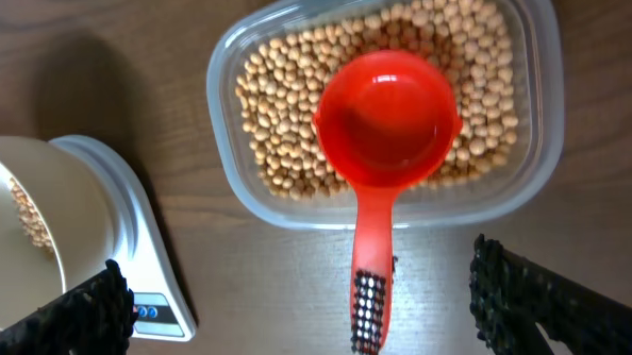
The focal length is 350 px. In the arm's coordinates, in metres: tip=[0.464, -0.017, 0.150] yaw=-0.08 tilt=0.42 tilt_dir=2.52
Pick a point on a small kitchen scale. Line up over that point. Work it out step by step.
Small kitchen scale: at (165, 323)
Spot straight below the gripper: (350, 198)
Error right in the image ≈ -0.191 m
Error up in the image ≈ -0.176 m
Image right, in the arm's axes = (cos(yaw), sin(yaw)) = (cos(-0.08), sin(-0.08)) = (0.997, -0.080)
Image up, in the arm's axes = (-sin(yaw), cos(yaw)) = (0.080, 0.997)
Move = error right × image right + error up × image up = -0.191 × (0.997, -0.080) + (-0.176) × (0.080, 0.997) = (-0.205, -0.160) m
Target = tip + move = (0.464, -0.017) + (-0.205, -0.160) = (0.259, -0.177) m
Distance to move = √((-0.205)² + (-0.160)²) = 0.260 m
Lined up before moving (within 0.02 m)? 0.260 ≥ 0.02, so no
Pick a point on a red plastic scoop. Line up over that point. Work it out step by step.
Red plastic scoop: at (387, 120)
Spot straight below the gripper: (350, 198)
Error right in the image ≈ 0.014 m
Error up in the image ≈ 0.039 m
Image right, in the arm's axes = (cos(yaw), sin(yaw)) = (cos(-0.08), sin(-0.08)) = (0.997, -0.080)
Image up, in the arm's axes = (-sin(yaw), cos(yaw)) = (0.080, 0.997)
Move = error right × image right + error up × image up = 0.014 × (0.997, -0.080) + 0.039 × (0.080, 0.997) = (0.017, 0.038) m
Target = tip + move = (0.464, -0.017) + (0.017, 0.038) = (0.481, 0.021) m
Distance to move = √(0.017² + 0.038²) = 0.042 m
Lined up before moving (within 0.02 m)? 0.042 ≥ 0.02, so no
